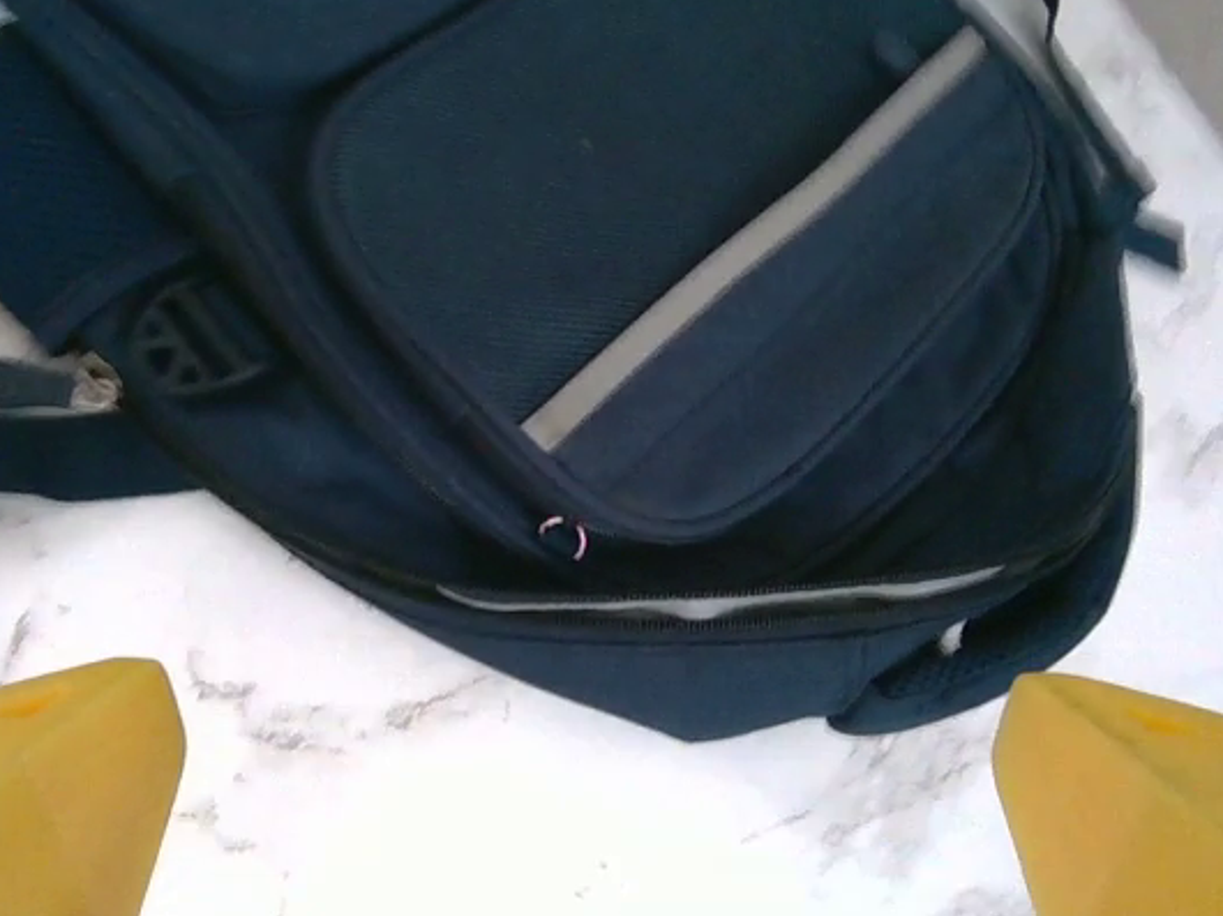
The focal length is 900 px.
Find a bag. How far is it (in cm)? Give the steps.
Pixel: (700, 280)
Edges: (14, 312), (1124, 312)
Size in the image = 1124 - 14 = 1110 px
Physical size: about 33.6 cm
Distance from the camera = focal length * physical size / size in the image = 900 * 33.6 / 1110 = 27.2 cm
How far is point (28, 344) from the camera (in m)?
0.24
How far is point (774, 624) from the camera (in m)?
0.24
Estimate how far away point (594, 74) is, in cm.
26.1
